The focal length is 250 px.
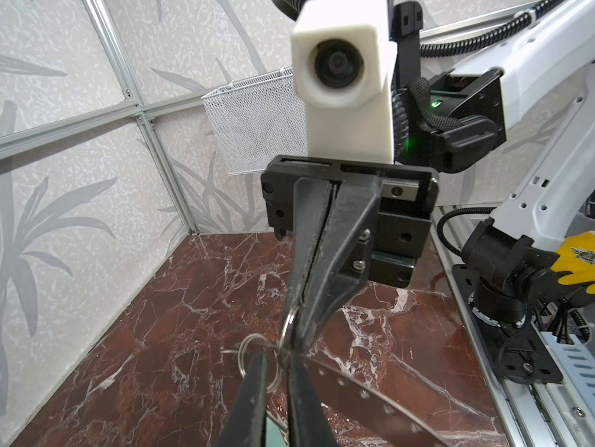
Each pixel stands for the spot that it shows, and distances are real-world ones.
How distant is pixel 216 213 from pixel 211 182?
11.0 cm

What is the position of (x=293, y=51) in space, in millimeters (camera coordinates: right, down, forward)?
(-2, -60, 94)

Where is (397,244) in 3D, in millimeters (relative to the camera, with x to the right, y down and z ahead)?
(59, 12, 157)

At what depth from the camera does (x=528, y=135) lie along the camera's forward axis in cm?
57.8

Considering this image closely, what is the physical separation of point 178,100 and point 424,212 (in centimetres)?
68.9

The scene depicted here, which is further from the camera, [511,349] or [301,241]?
[511,349]

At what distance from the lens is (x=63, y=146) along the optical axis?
49.5 cm

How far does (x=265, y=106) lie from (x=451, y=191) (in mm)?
501

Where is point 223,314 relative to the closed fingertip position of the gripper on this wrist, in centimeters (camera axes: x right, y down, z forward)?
(-14.9, 12.8, 42.3)

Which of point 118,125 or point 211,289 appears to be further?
point 118,125

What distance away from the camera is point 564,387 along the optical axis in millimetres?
341

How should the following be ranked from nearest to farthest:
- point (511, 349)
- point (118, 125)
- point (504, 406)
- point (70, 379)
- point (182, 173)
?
point (504, 406)
point (511, 349)
point (70, 379)
point (118, 125)
point (182, 173)

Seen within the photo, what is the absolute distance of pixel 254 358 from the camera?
8.6 centimetres

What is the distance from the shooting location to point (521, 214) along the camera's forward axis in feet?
1.09

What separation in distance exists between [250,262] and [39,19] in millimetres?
648

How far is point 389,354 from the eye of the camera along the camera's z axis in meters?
0.41

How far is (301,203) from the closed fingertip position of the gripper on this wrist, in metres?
0.07

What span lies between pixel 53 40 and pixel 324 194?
2.367 ft

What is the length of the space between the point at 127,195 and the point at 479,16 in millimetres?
862

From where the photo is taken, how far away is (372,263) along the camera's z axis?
0.536 ft

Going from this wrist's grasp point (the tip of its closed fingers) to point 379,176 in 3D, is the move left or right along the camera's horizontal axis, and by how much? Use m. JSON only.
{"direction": "right", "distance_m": 0.056}

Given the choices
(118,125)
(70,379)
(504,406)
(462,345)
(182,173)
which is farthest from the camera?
(182,173)

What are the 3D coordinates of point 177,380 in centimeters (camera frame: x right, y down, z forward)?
(-20.8, 25.3, 41.6)

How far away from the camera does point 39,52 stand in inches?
18.06

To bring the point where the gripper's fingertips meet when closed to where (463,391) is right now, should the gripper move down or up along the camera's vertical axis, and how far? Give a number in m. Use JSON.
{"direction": "down", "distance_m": 0.157}

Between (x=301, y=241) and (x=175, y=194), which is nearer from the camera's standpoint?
(x=301, y=241)

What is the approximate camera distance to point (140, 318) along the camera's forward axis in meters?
0.55
